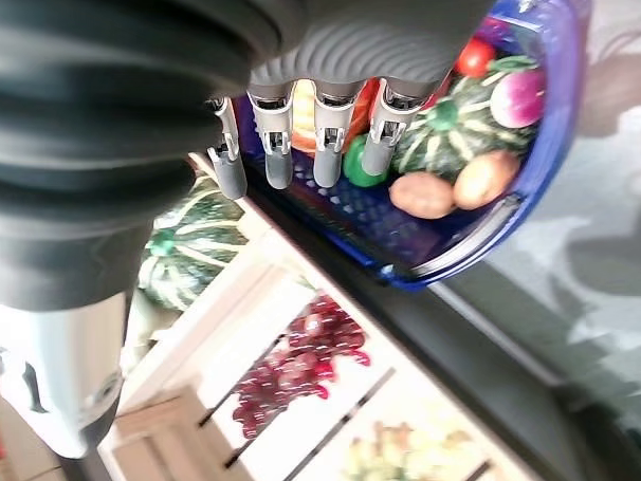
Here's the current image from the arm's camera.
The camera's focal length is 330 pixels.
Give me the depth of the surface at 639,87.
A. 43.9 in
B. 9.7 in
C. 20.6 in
C

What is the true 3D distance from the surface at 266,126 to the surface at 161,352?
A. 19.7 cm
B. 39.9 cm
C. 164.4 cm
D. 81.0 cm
B

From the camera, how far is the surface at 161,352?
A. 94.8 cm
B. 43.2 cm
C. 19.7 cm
B

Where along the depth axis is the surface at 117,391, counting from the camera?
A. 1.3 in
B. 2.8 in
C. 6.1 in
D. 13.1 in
B

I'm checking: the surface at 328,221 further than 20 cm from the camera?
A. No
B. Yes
B

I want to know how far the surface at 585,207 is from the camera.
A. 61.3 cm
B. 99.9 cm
A

